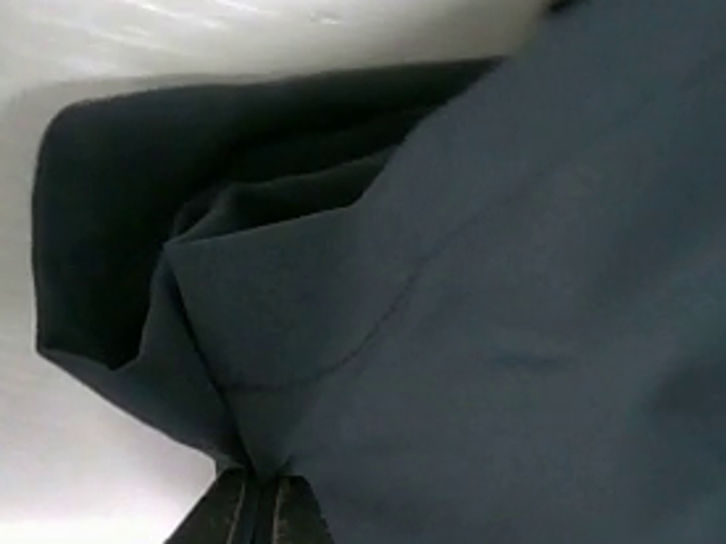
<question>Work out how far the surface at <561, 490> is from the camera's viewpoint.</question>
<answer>The surface at <561, 490> is at a depth of 0.22 m.</answer>
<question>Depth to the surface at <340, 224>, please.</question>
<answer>From where the picture was taken, the surface at <340, 224> is about 0.17 m away.</answer>
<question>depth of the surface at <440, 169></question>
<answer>The camera is separated from the surface at <440, 169> by 0.17 m.</answer>
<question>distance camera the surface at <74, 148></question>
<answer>The camera sees the surface at <74, 148> at a depth of 0.17 m.</answer>
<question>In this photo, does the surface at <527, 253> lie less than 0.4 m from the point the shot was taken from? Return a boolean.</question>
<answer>True</answer>
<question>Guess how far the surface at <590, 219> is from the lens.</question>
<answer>The depth of the surface at <590, 219> is 0.19 m.</answer>
